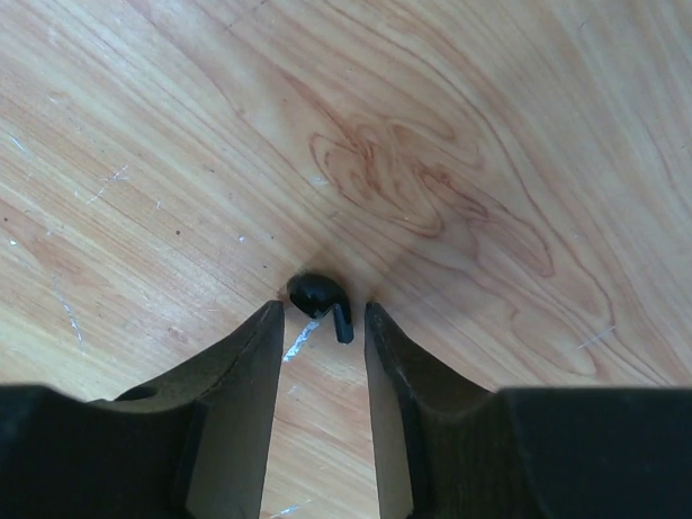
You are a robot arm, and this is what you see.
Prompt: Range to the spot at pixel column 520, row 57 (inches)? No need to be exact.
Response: 4 inches or so.

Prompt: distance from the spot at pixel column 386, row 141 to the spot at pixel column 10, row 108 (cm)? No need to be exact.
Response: They're about 10 centimeters apart.

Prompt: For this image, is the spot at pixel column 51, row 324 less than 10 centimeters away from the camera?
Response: no

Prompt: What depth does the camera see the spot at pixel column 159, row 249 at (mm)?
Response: 143 millimeters, roughly.

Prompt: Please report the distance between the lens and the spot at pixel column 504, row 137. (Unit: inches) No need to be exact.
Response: It's 4 inches away.

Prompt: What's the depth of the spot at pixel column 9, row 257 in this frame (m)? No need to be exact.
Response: Roughly 0.15 meters from the viewpoint.

